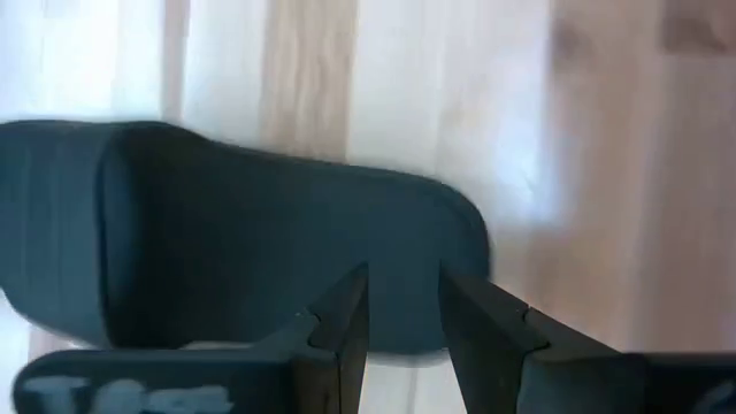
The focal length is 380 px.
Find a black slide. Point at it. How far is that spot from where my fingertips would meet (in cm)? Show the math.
Where the fingertips would meet: pixel (405, 274), depth ≈ 10.9 cm
Black slide: pixel (179, 235), depth ≈ 14.9 cm
Forward = object depth - fingertip depth = 14.9 - 10.9 = 4.0 cm
Right of the fingertips ≈ -8.6 cm
Down from the fingertips ≈ -0.8 cm
Distance = √(forward² + right² + down²) = √(4.0² + (-8.6)² + (-0.8)²) = 9.5 cm
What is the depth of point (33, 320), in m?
0.152
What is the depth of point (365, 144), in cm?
17.4
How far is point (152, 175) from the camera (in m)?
0.138
